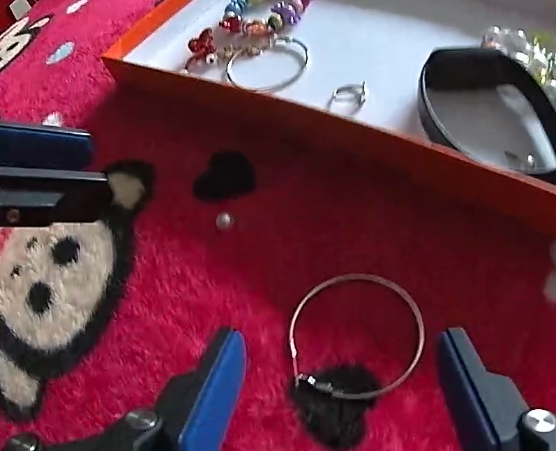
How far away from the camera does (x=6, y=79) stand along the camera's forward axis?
0.345 metres

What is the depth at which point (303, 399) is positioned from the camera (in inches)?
5.45

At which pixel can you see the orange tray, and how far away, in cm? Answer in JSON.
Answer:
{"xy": [365, 144], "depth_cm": 17.1}

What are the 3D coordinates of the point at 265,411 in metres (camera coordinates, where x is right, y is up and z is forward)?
(-0.006, -0.064, 0.138)

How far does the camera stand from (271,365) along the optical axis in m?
0.148

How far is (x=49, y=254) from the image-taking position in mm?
200

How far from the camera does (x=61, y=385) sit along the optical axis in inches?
6.25

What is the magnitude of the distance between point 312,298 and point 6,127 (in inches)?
5.39

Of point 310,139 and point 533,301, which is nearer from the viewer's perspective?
point 533,301

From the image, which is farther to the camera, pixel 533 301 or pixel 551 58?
pixel 551 58

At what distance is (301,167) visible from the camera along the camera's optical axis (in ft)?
0.639

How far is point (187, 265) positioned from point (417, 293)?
0.309 feet

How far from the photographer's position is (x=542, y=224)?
0.484ft

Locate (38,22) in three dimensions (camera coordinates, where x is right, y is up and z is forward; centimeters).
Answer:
(-30.1, 24.1, 41.8)

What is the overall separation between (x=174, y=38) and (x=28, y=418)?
253mm

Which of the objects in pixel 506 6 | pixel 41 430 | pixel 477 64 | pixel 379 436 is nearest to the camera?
pixel 379 436

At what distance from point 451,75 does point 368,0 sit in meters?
0.110

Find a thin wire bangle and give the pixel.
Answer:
[356, 337]

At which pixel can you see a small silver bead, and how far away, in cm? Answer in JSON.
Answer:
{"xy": [224, 221], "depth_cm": 18.2}

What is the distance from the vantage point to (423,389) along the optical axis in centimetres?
13.2
